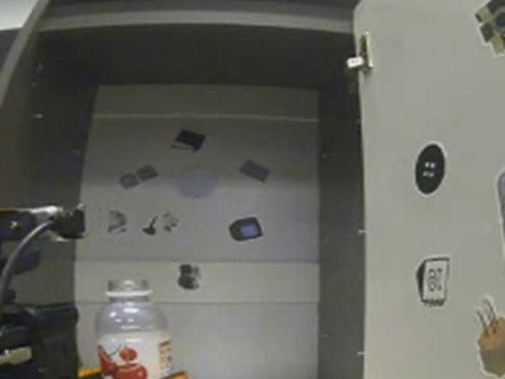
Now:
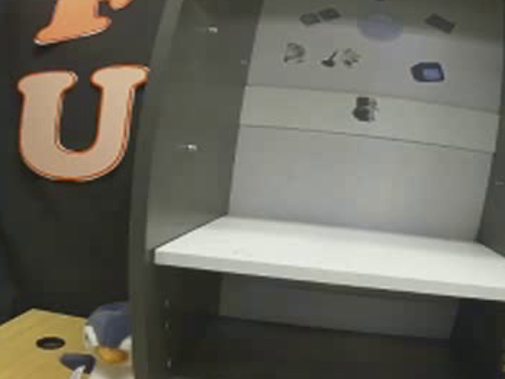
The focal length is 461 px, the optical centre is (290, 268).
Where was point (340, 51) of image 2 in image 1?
[159, 216]
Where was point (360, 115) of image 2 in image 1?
[185, 283]
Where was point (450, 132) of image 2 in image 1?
[273, 289]
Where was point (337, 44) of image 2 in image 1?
[156, 208]
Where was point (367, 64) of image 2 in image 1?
[187, 227]
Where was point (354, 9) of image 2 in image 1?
[171, 165]
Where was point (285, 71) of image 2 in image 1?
[110, 243]
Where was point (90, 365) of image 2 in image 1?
out of view
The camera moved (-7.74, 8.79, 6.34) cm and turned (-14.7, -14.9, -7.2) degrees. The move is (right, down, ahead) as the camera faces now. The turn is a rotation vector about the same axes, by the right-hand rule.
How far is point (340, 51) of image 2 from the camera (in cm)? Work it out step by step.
In image 1: (159, 216)
Lens distortion: too large to triangulate
Depth: about 68.2 cm
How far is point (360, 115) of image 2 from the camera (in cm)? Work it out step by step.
In image 1: (185, 283)
Lens distortion: too large to triangulate
Depth: about 70.5 cm
